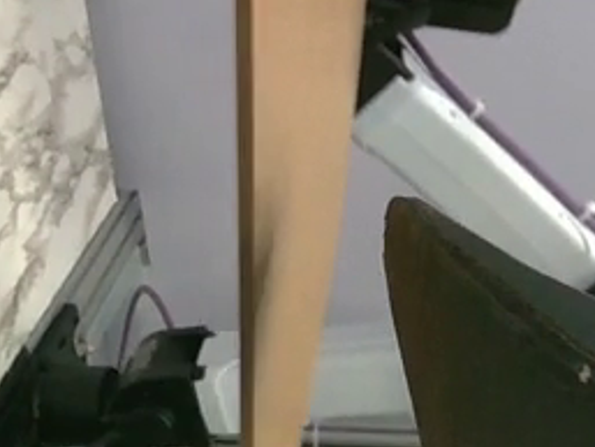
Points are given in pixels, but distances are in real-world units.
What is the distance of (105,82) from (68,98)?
11.4 cm

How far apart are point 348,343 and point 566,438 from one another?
0.576m

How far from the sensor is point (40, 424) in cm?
70.7

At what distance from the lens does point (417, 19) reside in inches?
20.87

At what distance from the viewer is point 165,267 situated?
3.343 feet

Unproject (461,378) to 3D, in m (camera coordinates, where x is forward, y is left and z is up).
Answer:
(0.115, -0.019, -0.018)

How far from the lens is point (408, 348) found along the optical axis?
5.52 inches

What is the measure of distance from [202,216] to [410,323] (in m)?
0.855

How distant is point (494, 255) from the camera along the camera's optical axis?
0.119 m

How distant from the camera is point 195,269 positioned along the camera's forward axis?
1016 millimetres

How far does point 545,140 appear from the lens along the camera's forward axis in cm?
89.4

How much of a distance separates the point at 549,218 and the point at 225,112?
0.425 metres

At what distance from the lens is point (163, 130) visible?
3.070ft

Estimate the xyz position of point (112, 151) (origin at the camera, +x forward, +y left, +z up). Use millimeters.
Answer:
(949, 197, 76)

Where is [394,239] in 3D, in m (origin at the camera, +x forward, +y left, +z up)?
(0.146, -0.015, -0.002)

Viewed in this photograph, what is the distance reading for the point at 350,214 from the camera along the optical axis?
3.103ft
